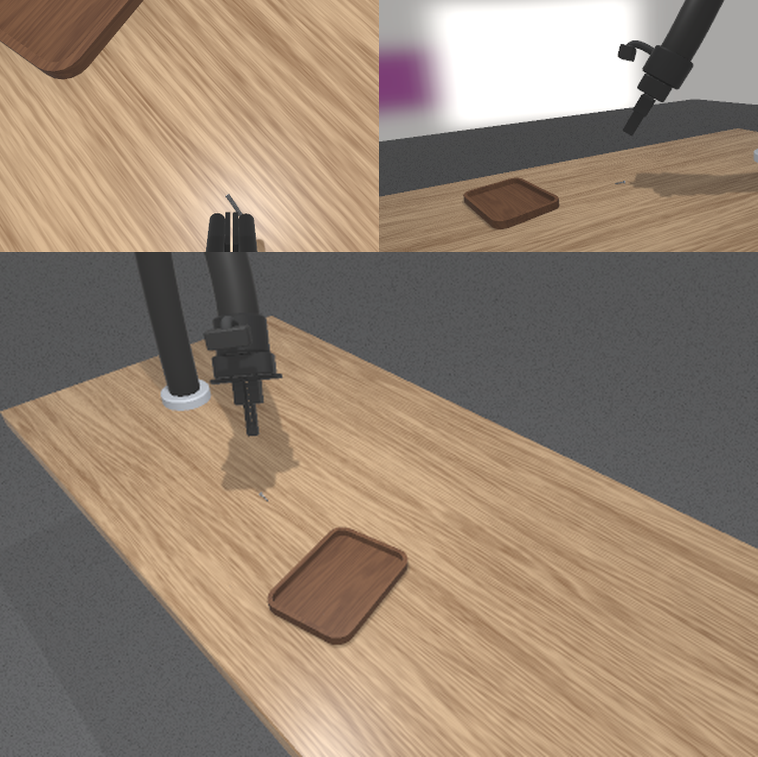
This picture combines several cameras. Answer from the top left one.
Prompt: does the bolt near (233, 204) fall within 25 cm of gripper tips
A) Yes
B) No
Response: A)

